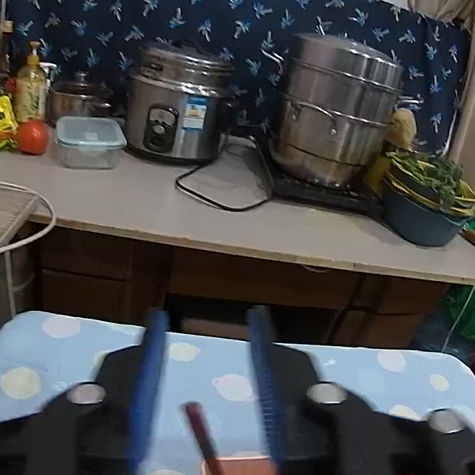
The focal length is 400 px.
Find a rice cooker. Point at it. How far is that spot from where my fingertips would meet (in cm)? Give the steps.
Where the fingertips would meet: pixel (205, 317), depth ≈ 13.1 cm
Rice cooker: pixel (177, 112), depth ≈ 86.3 cm
Ahead = object depth - fingertip depth = 86.3 - 13.1 = 73.2 cm
Right of the fingertips ≈ -6.1 cm
Down from the fingertips ≈ -25.5 cm
Total distance = sqrt(ahead^2 + right^2 + down^2) = sqrt(73.2^2 + (-6.1)^2 + (-25.5)^2) = 77.8 cm
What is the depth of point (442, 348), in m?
0.96
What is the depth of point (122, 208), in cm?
70.1
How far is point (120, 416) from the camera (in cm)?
7.5
